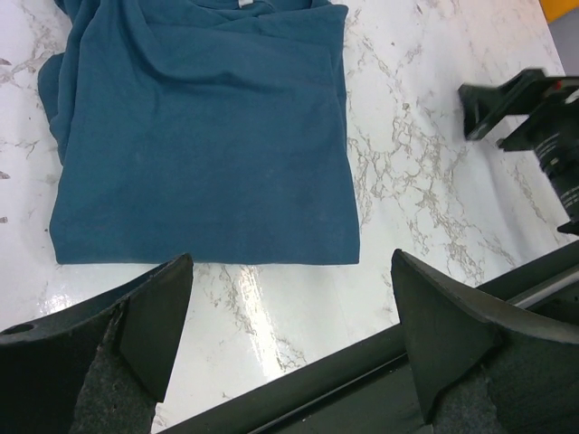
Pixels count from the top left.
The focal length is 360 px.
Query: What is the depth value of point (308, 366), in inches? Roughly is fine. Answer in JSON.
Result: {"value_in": 13}
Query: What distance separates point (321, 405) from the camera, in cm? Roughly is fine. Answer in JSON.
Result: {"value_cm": 32}
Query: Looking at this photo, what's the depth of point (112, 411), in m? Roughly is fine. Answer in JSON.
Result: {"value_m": 0.08}
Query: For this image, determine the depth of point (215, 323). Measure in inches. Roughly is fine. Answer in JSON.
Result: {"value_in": 12}
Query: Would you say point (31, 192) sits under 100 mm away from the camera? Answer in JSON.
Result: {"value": false}
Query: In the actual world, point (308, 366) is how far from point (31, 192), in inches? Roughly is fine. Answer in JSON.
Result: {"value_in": 11}
